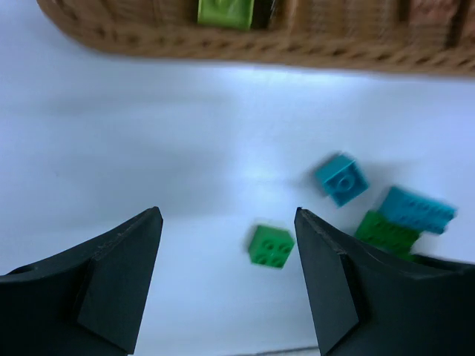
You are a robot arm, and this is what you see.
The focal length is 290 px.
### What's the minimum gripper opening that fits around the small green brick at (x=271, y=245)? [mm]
Around 38 millimetres across.

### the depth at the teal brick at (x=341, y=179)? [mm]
237 millimetres.

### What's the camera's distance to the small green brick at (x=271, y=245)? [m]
Around 0.257 metres.

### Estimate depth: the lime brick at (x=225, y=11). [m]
It's 0.173 metres away.

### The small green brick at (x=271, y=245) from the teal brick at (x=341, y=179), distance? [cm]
Approximately 8.3 centimetres.

